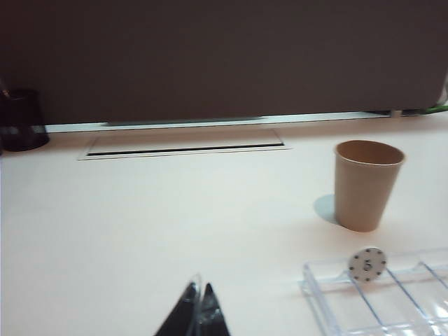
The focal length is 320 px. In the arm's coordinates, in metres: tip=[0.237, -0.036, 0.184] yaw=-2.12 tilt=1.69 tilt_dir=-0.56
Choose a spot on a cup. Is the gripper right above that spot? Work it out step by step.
Cup: pixel (367, 185)
Going straight down, the gripper lands: below the picture
Gap right in the picture ~ 0.150 m
Gap up in the picture ~ 0.232 m
Picture right, in the arm's axes = (cos(yaw), sin(yaw)) = (cos(-2.12), sin(-2.12)) = (-0.522, -0.853)
Picture up, in the arm's axes = (-sin(yaw), cos(yaw)) = (0.853, -0.522)
Move = gap right * picture right + gap up * picture up = 0.150 * (-0.522, -0.853) + 0.232 * (0.853, -0.522) = (0.120, -0.249) m
Goal = tip + move = (0.237, -0.036) + (0.120, -0.249) = (0.357, -0.285) m
Length of the move = sqrt(0.120**2 + (-0.249)**2) = 0.276 m
Lined up (within 0.02 m)? 0.276 >= 0.02, so no
